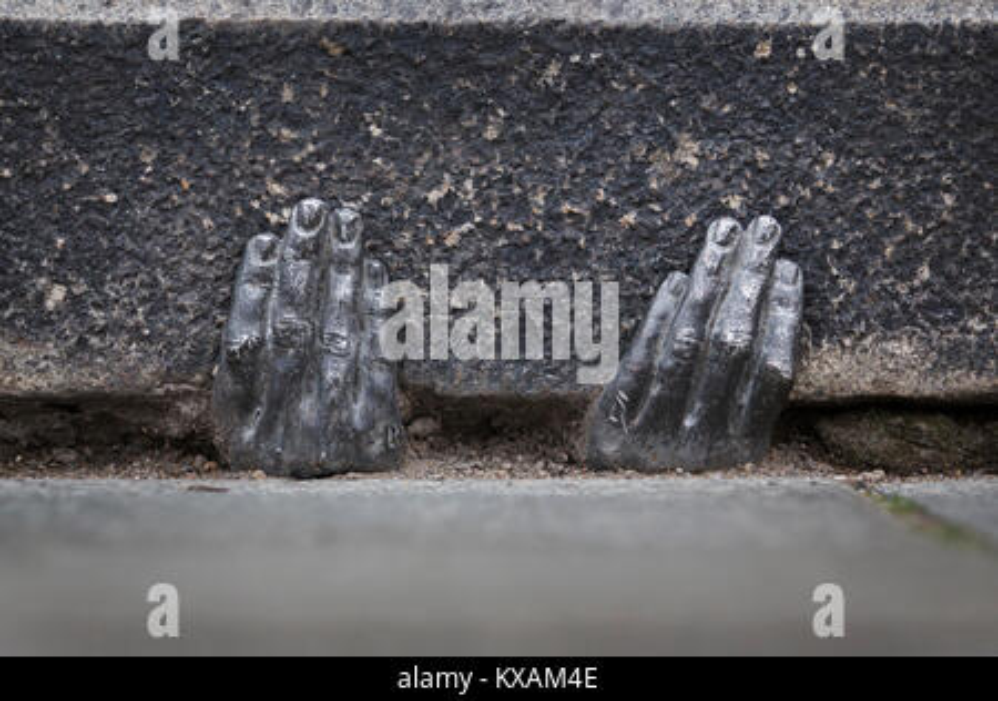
Determine whether the metal hand sculpture near column 307, row 353 is positioned at a distance of less than 50 centimetres from the camera.
No.

I'm wondering how far the metal hand sculpture near column 307, row 353 is from the spot at pixel column 761, row 380. Report lengths in centimeters. Reply in plain English.
Looks like 20.4 centimetres.

Compute the depth of the spot at pixel column 874, row 327 in camera coordinates. Report lengths in centimeters. Reply in plain English.
The depth is 81.6 centimetres.

How far off is the spot at pixel column 761, row 380 from whoever took this picture in centimeters? Reply in plain English.
About 79.2 centimetres from the camera.

